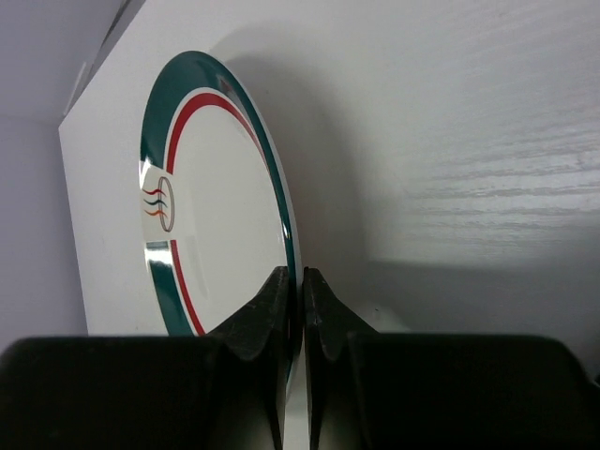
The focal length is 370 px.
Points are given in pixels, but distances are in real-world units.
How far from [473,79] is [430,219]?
45 millimetres

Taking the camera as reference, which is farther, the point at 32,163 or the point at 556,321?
the point at 32,163

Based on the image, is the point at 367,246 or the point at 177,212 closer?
the point at 367,246

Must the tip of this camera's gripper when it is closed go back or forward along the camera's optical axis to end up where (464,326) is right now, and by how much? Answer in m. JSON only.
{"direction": "back", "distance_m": 0.031}

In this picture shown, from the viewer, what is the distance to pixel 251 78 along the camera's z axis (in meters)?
0.191

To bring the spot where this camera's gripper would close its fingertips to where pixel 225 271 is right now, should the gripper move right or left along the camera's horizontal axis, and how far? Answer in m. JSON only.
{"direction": "left", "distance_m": 0.042}

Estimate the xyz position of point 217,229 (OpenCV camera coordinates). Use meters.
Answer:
(-0.047, 0.003, 0.219)

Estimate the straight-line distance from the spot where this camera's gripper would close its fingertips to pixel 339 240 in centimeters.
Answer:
2.4

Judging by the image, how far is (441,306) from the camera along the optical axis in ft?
0.405

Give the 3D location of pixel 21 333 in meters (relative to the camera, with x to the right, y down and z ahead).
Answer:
(-0.448, 0.178, 0.593)

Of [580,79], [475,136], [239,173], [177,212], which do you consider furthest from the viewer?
[177,212]

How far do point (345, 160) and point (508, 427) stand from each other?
0.127 metres

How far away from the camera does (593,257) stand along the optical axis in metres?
0.091

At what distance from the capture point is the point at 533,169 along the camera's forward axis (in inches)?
3.90

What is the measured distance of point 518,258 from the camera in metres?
0.104

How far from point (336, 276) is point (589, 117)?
0.102 metres

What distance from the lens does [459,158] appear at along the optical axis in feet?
0.375

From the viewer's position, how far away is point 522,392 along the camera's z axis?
0.030 m

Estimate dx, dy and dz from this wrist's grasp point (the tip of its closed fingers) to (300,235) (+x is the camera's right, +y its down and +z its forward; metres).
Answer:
(0.002, -0.015, 0.026)

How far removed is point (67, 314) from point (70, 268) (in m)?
0.079

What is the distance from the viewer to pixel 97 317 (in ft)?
1.757

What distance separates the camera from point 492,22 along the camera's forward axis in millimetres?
103

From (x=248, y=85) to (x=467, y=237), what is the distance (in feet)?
0.442

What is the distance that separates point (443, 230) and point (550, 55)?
5.5 centimetres

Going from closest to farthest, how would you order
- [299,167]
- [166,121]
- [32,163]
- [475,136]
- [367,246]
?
[475,136] → [367,246] → [299,167] → [166,121] → [32,163]

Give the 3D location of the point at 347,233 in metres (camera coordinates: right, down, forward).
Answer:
(0.021, 0.004, 0.152)

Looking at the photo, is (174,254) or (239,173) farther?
(174,254)
